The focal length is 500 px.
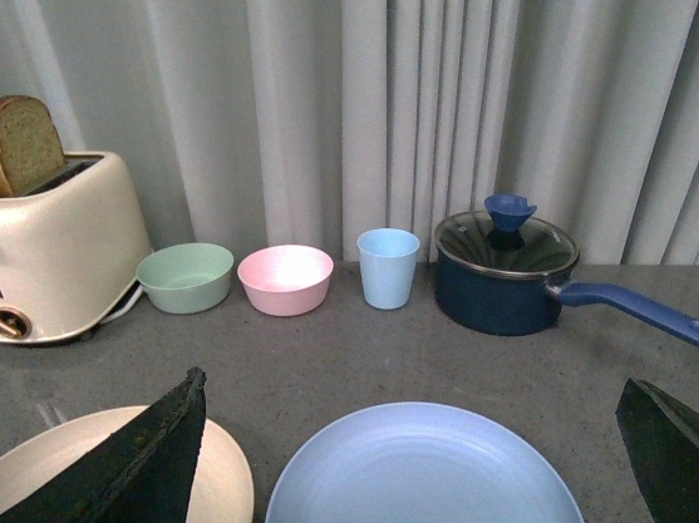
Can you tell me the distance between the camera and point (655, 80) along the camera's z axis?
23.26 inches

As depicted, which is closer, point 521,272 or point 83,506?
point 83,506

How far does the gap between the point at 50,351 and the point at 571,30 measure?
27.20 inches

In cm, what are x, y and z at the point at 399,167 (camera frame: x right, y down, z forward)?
(6.6, -12.2, 65.1)

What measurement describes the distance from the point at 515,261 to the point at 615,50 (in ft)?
0.992

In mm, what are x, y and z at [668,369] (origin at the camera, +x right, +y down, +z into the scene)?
(341, 115, 515)

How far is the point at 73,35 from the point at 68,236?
0.252 metres

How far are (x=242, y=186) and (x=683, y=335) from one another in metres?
0.553

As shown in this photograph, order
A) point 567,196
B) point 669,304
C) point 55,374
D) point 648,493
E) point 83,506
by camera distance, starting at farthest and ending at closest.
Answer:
point 567,196 → point 669,304 → point 55,374 → point 648,493 → point 83,506

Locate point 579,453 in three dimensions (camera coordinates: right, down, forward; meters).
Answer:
(0.201, 0.168, 0.422)

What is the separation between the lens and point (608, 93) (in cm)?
63.2

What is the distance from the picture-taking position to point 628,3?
1.905 ft

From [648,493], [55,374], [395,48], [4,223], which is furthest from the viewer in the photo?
[395,48]

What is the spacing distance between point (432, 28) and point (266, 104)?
8.32 inches

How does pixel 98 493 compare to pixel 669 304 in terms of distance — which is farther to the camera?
pixel 669 304

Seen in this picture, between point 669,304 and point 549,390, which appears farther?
point 669,304

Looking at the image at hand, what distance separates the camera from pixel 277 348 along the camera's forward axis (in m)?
0.554

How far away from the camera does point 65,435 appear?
1.327 feet

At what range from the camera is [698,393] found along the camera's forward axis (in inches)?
19.01

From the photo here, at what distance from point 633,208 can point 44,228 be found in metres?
0.724

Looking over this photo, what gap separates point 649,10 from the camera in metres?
0.572

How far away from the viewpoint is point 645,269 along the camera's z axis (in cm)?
70.6

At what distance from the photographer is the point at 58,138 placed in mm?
614
